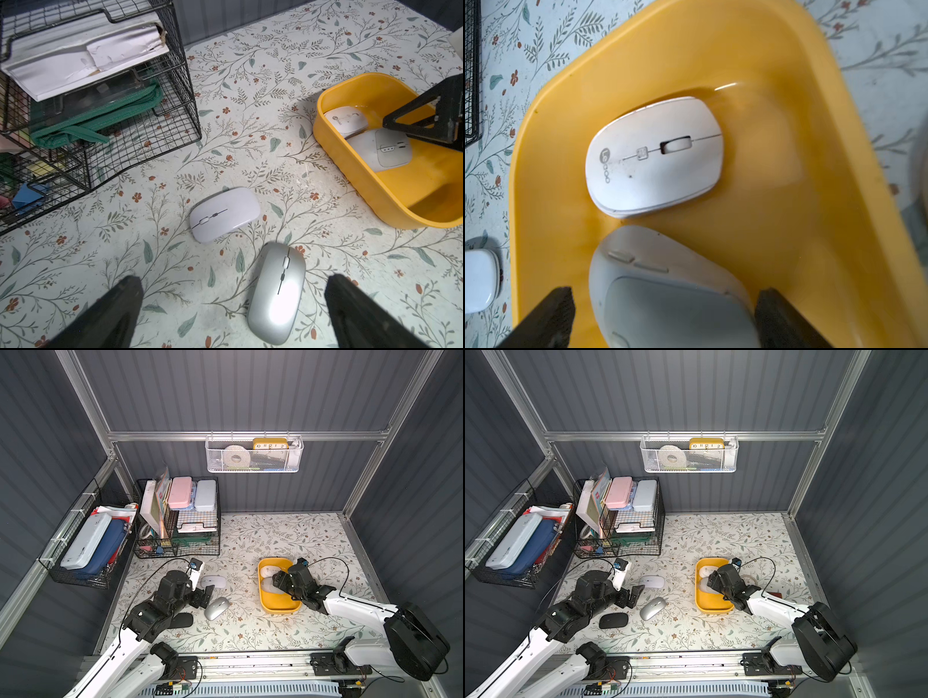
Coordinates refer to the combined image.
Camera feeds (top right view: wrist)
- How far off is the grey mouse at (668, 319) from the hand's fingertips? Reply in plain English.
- About 1.1 centimetres straight-line.
